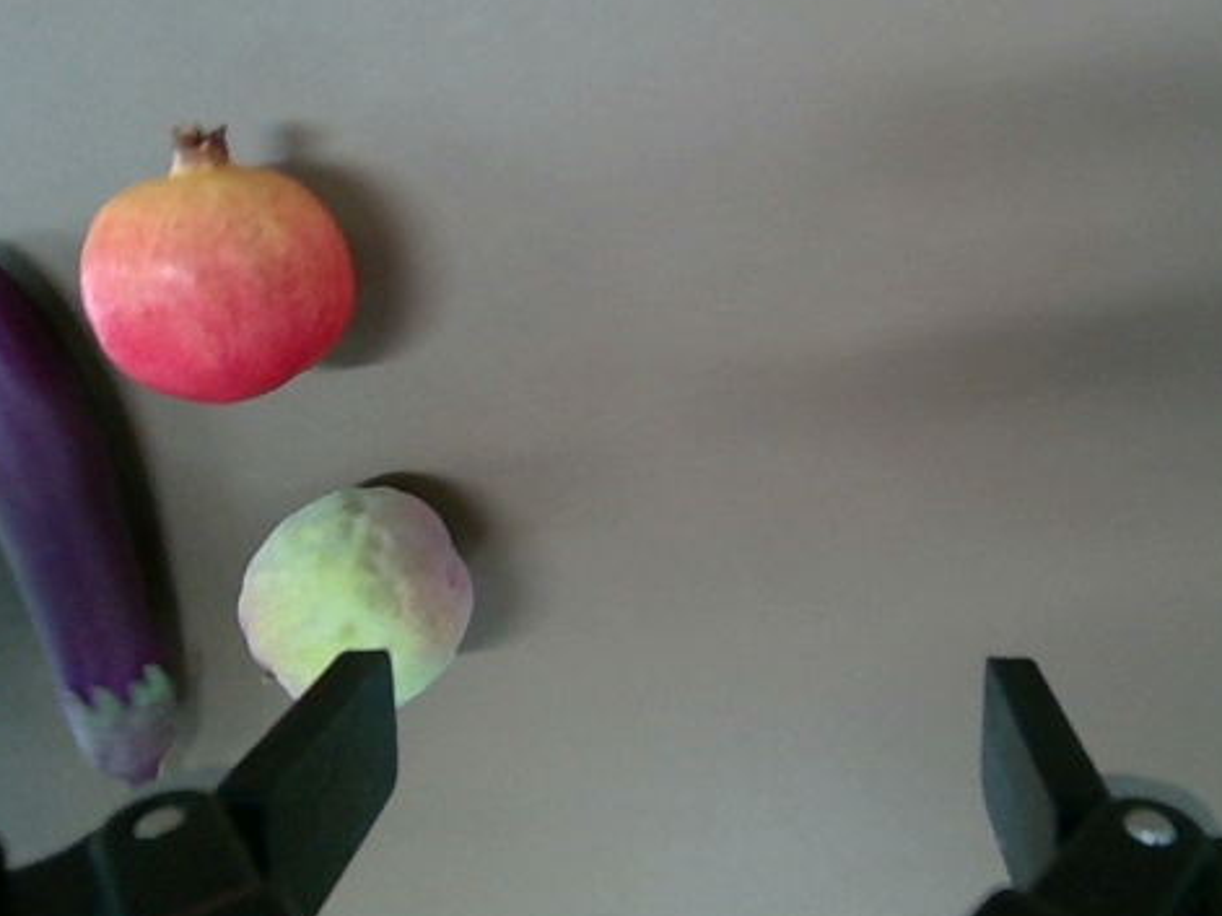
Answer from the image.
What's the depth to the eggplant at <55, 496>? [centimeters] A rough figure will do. around 36 cm
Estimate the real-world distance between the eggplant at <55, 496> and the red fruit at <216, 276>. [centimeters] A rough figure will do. around 14 cm
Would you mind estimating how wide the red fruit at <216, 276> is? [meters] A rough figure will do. around 0.07 m
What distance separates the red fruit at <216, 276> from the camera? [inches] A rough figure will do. around 11 in
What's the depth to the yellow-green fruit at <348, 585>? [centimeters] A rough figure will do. around 33 cm
